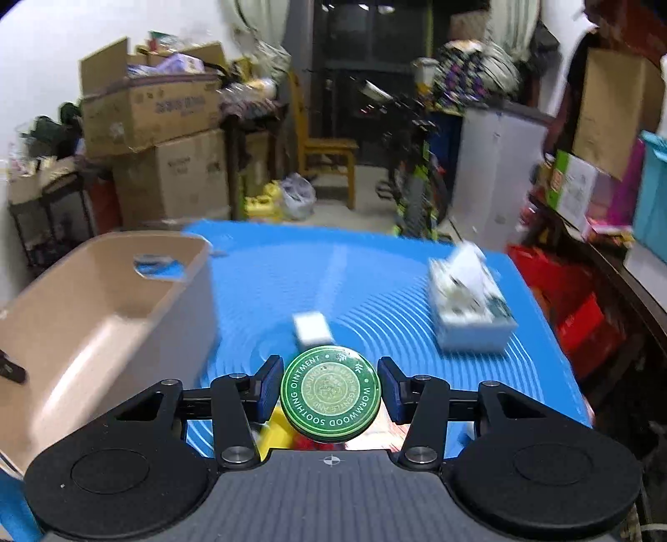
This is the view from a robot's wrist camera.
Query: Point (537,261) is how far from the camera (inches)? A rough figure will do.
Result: 34 inches
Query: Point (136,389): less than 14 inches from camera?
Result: yes
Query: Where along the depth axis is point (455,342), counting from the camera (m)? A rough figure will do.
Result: 0.33 meters
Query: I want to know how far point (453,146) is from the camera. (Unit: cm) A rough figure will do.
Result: 181 centimeters
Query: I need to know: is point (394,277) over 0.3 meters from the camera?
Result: yes
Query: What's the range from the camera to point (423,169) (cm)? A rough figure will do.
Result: 109 centimeters
